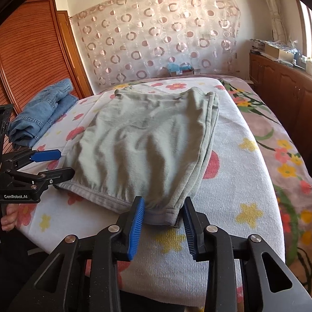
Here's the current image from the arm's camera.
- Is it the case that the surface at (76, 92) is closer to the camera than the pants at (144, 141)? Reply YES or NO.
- NO
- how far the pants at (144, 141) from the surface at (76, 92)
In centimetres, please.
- Looks like 148.3 centimetres.
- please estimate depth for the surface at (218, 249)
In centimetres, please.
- The camera is 5.7 centimetres from the surface at (218, 249).
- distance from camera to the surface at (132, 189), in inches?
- It's 5.9 inches away.
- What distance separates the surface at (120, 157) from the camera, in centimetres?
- About 18.7 centimetres from the camera.
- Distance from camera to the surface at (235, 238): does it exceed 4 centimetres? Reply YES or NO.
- YES
